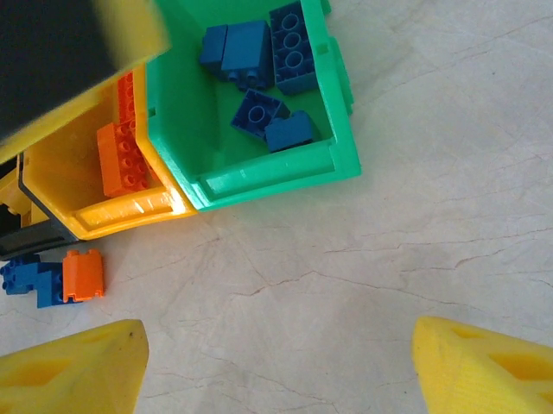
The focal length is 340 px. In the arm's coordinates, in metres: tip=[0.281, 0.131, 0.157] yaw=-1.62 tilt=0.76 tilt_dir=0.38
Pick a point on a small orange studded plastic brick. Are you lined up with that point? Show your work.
Small orange studded plastic brick: pixel (83, 271)
Where the gripper would land if it went straight down: (359, 304)
Offset right in the image ≈ -0.234 m
Offset up in the image ≈ 0.027 m
Image right, in the arm's axes = (cos(yaw), sin(yaw)) = (cos(-1.62), sin(-1.62)) = (-0.049, -0.999)
Image up, in the arm's axes = (-sin(yaw), cos(yaw)) = (0.999, -0.049)
Move = offset right × image right + offset up × image up = -0.234 × (-0.049, -0.999) + 0.027 × (0.999, -0.049) = (0.038, 0.232) m
New position = tip + move = (0.281, 0.131) + (0.038, 0.232) = (0.319, 0.363) m
Distance to move = √(0.038² + 0.232²) = 0.235 m
Lined up (within 0.02 m)? 0.235 ≥ 0.02, so no
